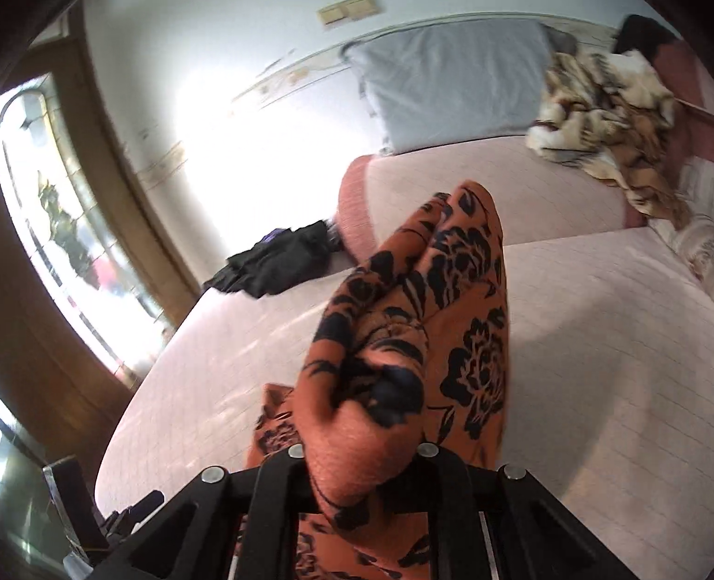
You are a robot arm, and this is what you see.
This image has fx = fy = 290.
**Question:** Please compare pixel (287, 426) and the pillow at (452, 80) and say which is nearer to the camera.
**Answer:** Comparing how far pixel (287, 426) and the pillow at (452, 80) are from the camera, the nearer is pixel (287, 426).

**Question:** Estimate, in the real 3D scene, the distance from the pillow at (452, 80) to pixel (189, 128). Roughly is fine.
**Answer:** A string stretched from the pillow at (452, 80) to pixel (189, 128) would measure 95 centimeters.

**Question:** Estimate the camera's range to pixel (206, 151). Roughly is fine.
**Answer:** Relative to the camera, pixel (206, 151) sits at a depth of 92 centimeters.

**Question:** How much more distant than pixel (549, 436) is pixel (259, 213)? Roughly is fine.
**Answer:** Pixel (259, 213) is more remote from the camera than pixel (549, 436) by 83 centimeters.

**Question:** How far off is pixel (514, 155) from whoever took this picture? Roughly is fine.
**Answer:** The camera sees pixel (514, 155) at a depth of 52 centimeters.

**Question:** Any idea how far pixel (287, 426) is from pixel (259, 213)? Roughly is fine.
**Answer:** The estimated distance from pixel (259, 213) to pixel (287, 426) is 92 centimeters.

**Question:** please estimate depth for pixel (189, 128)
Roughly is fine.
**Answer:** Along the camera's viewing axis, pixel (189, 128) is 86 centimeters out.

